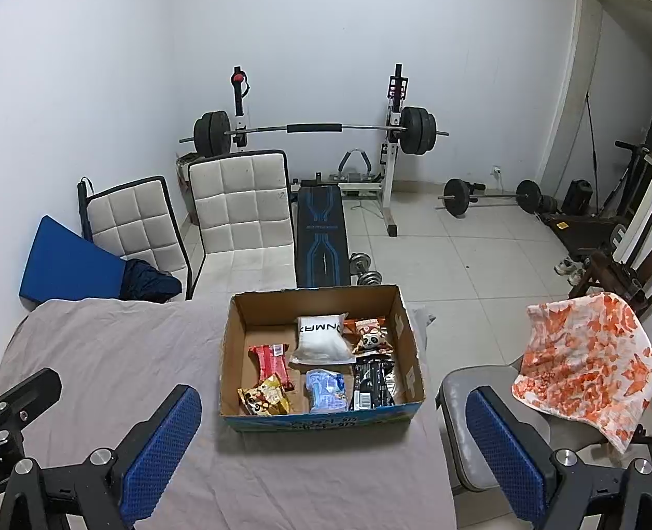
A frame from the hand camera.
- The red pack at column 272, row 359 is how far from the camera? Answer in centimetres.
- Approximately 59.0 centimetres
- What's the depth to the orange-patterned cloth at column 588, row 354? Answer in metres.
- Approximately 0.647 metres
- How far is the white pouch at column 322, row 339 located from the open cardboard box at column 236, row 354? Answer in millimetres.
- Approximately 171 millimetres
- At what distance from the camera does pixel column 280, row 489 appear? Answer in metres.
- Approximately 0.434 metres
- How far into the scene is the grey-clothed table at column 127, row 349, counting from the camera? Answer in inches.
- Approximately 24.9 inches
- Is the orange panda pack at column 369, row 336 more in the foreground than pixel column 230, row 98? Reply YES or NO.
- YES
